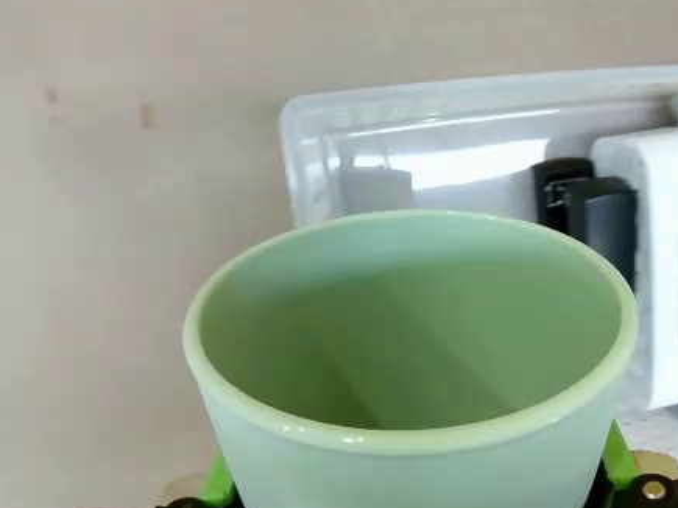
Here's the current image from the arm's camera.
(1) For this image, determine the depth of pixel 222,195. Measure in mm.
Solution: About 289 millimeters.
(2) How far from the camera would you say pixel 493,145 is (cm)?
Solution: About 28.4 centimeters.
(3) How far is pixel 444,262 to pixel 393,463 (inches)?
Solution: About 2.5 inches.
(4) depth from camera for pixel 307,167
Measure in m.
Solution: About 0.219 meters.
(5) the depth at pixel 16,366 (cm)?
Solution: About 30.7 centimeters.
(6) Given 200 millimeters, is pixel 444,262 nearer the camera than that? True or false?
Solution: True.
